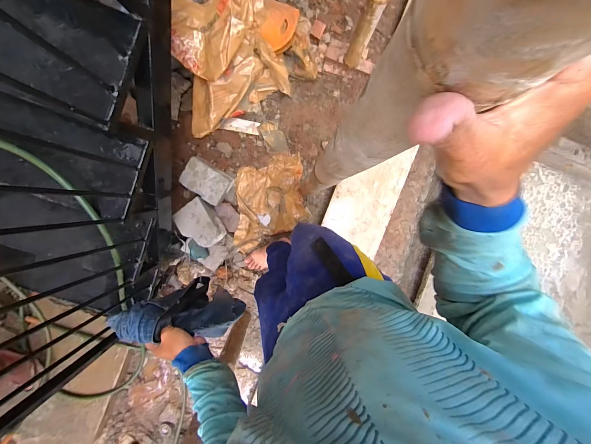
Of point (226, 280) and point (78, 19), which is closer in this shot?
point (78, 19)

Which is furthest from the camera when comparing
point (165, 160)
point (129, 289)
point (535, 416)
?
point (129, 289)

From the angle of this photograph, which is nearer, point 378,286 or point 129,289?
point 378,286

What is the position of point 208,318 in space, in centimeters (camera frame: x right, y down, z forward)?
(-20.4, 22.7, 64.5)

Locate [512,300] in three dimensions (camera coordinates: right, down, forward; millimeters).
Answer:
(209, 76, 265)

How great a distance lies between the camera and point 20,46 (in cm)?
57.5

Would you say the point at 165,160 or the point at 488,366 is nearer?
the point at 488,366

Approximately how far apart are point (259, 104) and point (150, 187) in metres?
0.63

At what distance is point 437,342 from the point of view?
0.797ft

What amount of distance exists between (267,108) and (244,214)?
1.688ft

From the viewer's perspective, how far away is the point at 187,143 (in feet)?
4.13

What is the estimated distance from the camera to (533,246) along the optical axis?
144.8 centimetres

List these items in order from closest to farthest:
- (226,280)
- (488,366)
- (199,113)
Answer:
(488,366), (199,113), (226,280)

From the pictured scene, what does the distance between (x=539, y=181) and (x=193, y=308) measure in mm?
1713

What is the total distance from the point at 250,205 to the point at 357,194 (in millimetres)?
528

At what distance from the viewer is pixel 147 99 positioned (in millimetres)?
727

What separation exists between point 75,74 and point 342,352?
70.7 centimetres

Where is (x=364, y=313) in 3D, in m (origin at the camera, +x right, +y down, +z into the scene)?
(0.078, 0.103, 0.310)

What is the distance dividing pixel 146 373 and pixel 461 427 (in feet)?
5.17

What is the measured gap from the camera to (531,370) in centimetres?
18.3

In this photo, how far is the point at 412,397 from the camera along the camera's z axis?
0.643 ft

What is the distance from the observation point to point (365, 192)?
132.1 centimetres

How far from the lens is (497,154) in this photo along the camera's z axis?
138 millimetres
